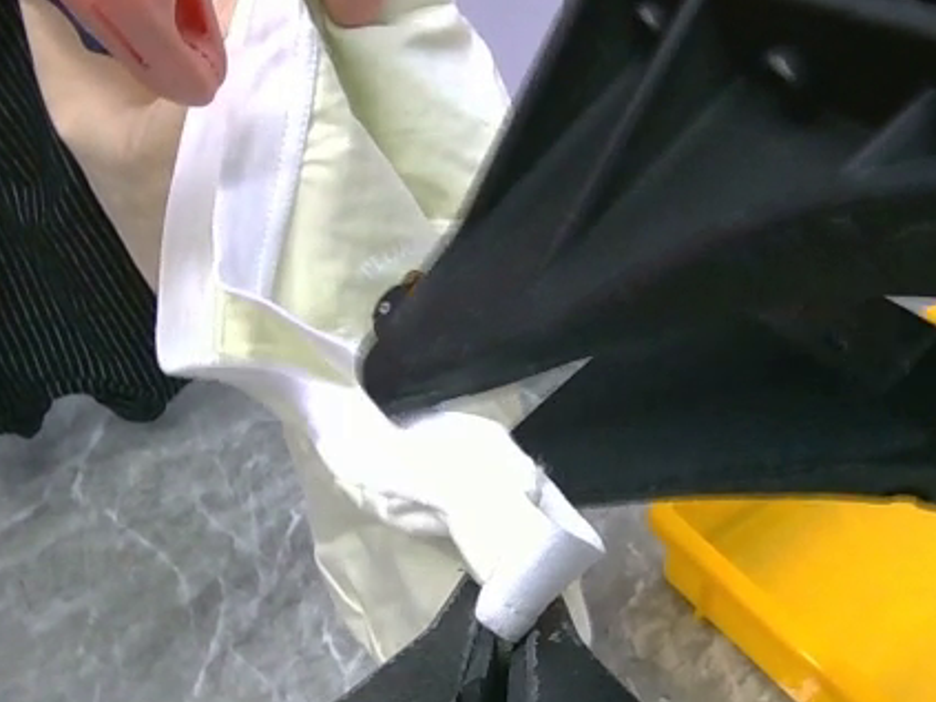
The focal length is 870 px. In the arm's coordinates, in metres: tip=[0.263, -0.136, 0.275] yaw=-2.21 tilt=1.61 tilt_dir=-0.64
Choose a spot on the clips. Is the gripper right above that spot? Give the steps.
Clips: pixel (160, 34)
Going straight down, the gripper lands at: (518, 582)
Offset right in the picture: about -0.064 m
Offset up in the picture: about 0.067 m
Picture right, in the arm's axes = (cos(yaw), sin(yaw)) = (cos(-2.21), sin(-2.21)) = (-0.597, -0.803)
Picture up, in the arm's axes = (-sin(yaw), cos(yaw)) = (0.803, -0.597)
Move = offset right * picture right + offset up * picture up = -0.064 * (-0.597, -0.803) + 0.067 * (0.803, -0.597) = (0.092, 0.011) m
Target = tip + move = (0.263, -0.136) + (0.092, 0.011) = (0.355, -0.125) m
Distance to move = sqrt(0.092^2 + 0.011^2) = 0.093 m
Lined up (within 0.02 m)? 0.093 >= 0.02, so no
